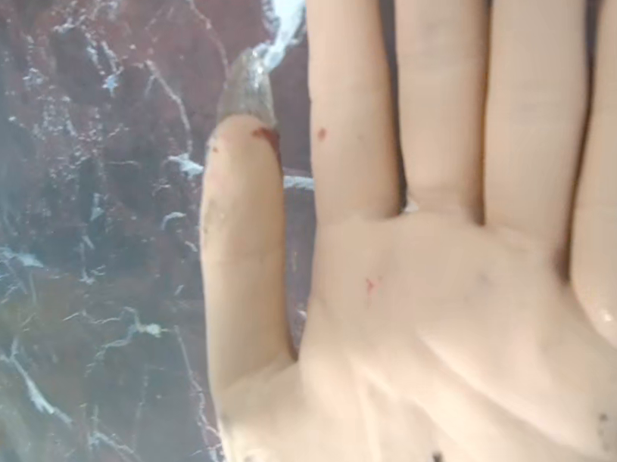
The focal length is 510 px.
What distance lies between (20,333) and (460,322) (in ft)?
1.194

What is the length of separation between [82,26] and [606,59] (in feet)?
0.640

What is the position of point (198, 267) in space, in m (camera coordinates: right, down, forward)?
(-0.040, 0.013, 0.196)

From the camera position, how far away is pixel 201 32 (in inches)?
6.38

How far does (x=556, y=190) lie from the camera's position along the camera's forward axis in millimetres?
80

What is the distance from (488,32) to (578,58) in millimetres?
16

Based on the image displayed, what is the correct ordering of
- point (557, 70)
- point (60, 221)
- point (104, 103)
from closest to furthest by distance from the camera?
point (557, 70), point (104, 103), point (60, 221)

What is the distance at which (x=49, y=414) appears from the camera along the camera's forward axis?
36.8 centimetres

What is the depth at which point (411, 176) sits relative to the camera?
0.092m

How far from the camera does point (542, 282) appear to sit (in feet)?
0.260

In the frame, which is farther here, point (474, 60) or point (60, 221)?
point (60, 221)

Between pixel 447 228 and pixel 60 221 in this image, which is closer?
pixel 447 228

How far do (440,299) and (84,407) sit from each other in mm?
294

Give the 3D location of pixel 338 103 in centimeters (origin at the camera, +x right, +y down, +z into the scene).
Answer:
(0.6, -2.2, 9.6)

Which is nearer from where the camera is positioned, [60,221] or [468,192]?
[468,192]

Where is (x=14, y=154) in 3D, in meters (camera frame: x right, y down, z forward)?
(-0.156, -0.038, 0.291)

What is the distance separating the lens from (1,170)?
1.019 ft

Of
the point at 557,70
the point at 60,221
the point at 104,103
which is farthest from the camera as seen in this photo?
the point at 60,221

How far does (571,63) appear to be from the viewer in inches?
3.02

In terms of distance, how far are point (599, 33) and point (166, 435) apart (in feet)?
0.785

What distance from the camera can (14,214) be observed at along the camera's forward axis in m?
0.314

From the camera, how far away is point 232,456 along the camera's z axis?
0.101m
